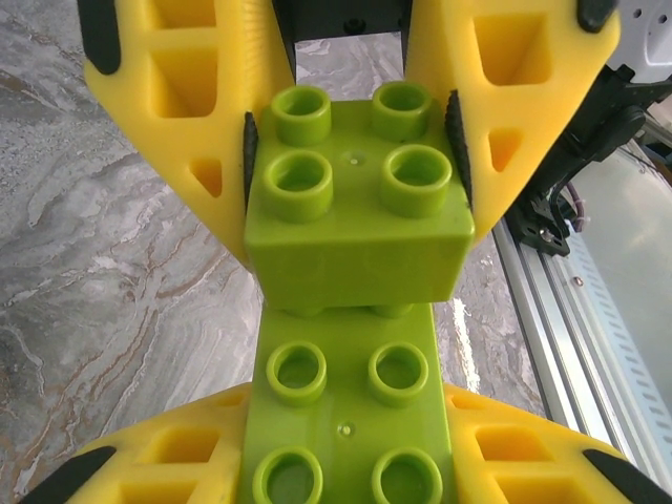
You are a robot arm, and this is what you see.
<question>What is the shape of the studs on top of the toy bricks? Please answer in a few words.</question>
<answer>Round, hollow cylinders</answer>
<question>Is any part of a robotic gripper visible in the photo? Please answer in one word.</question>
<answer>Yes</answer>
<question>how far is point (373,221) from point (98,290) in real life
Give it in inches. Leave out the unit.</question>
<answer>6.3</answer>
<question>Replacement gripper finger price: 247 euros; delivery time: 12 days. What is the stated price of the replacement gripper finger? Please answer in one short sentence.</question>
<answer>The stated price is 247 euros.</answer>
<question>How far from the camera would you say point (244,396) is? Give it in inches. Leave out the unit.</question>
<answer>3.2</answer>
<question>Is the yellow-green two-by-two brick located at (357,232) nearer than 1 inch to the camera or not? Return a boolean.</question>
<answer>False</answer>
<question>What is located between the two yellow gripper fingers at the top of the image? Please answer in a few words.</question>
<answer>A green toy brick</answer>
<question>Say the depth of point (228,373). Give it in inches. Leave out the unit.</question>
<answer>7.1</answer>
